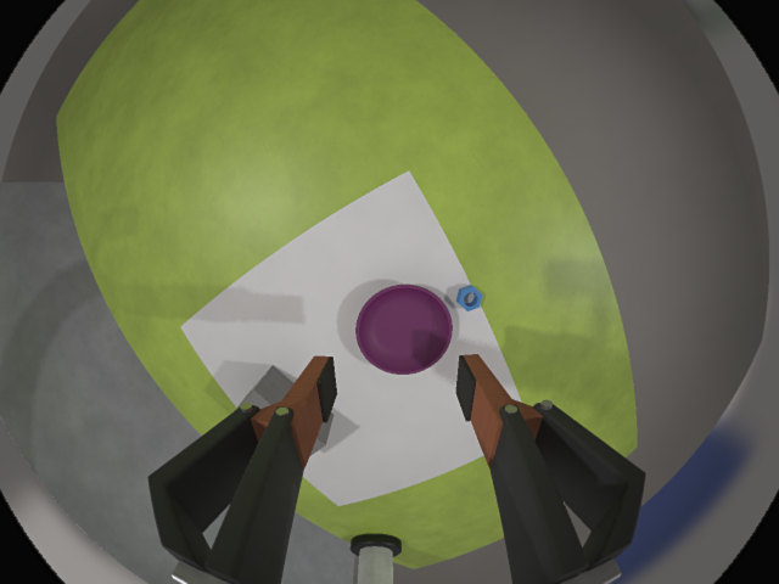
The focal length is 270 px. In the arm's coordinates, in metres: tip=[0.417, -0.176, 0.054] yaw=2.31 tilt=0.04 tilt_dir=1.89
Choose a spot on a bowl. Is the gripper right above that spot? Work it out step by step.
Bowl: at (404, 329)
Spot straight below the gripper: (392, 318)
Error right in the image ≈ 0.010 m
Error up in the image ≈ -0.011 m
Image right, in the arm's axes = (cos(yaw), sin(yaw)) = (cos(2.31), sin(2.31)) = (-0.674, 0.739)
Image up, in the arm's axes = (-sin(yaw), cos(yaw)) = (-0.739, -0.674)
Move = error right × image right + error up × image up = 0.010 × (-0.674, 0.739) + (-0.011) × (-0.739, -0.674) = (0.001, 0.015) m
Target = tip + move = (0.417, -0.176) + (0.001, 0.015) = (0.418, -0.161) m
Length of the move = √(0.001² + 0.015²) = 0.015 m
Lined up (within 0.02 m)? 0.015 < 0.02, so yes
